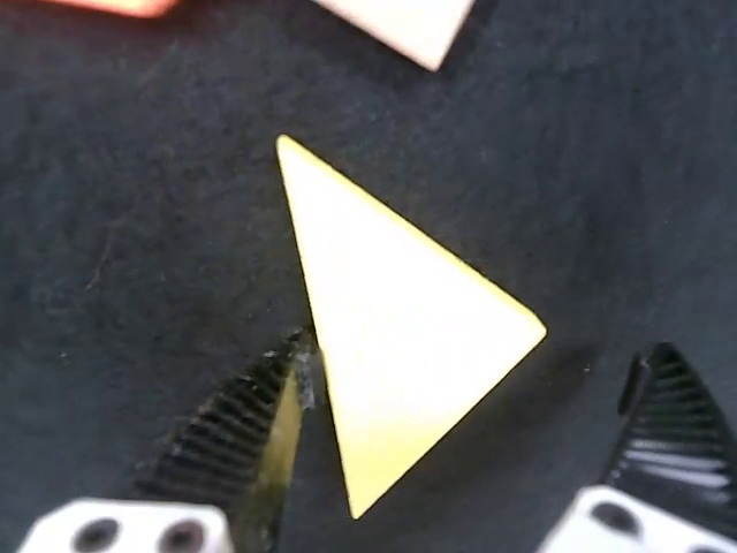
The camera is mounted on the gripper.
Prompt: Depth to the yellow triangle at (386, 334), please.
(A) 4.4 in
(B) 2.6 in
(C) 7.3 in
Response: A

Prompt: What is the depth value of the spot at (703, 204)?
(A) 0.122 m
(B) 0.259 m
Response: A

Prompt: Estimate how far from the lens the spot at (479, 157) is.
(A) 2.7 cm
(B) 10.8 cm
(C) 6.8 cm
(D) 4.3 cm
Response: B

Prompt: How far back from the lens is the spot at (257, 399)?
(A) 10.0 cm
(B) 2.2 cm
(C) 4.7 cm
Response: A

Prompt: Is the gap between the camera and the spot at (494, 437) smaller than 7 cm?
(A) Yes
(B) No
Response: B

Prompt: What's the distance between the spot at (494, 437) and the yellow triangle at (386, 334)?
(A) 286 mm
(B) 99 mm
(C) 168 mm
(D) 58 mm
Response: D

